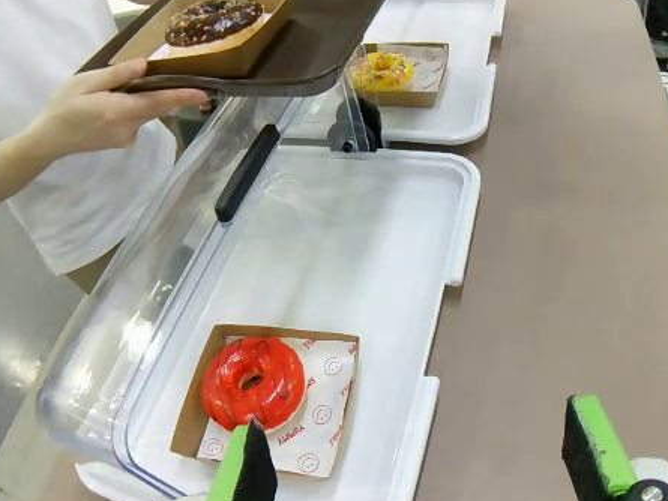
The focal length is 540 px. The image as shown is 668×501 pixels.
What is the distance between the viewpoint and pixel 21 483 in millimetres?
1345

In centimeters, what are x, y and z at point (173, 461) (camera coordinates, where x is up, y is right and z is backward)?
(-18.0, -14.0, -43.1)

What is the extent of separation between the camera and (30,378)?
5.354 ft

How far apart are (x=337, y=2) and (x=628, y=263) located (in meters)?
0.389

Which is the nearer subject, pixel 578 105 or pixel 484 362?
pixel 484 362

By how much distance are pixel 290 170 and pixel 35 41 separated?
37.3 centimetres

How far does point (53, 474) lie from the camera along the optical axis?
45.0 cm

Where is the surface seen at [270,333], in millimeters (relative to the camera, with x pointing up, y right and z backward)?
(-75, -58, -488)

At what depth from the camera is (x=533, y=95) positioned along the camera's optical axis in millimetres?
696

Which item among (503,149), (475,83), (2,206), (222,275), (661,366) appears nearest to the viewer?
(661,366)

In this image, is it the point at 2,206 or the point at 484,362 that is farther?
the point at 2,206

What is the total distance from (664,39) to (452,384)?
2406 millimetres

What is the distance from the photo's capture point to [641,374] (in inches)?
16.50

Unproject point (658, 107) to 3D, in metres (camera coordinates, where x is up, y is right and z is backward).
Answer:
(0.203, 0.447, -0.645)

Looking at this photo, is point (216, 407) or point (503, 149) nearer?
point (216, 407)

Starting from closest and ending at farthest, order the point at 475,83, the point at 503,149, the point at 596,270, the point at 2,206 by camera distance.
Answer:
the point at 596,270
the point at 503,149
the point at 475,83
the point at 2,206

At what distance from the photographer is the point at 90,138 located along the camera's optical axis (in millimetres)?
428

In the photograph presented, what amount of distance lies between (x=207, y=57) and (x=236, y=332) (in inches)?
9.67

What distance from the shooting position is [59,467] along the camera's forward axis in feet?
1.494

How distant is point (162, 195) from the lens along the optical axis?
1.382 feet

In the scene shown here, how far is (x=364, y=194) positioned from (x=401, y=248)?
9.3 centimetres

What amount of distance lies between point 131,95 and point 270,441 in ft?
1.022

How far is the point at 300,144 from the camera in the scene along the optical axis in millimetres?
684
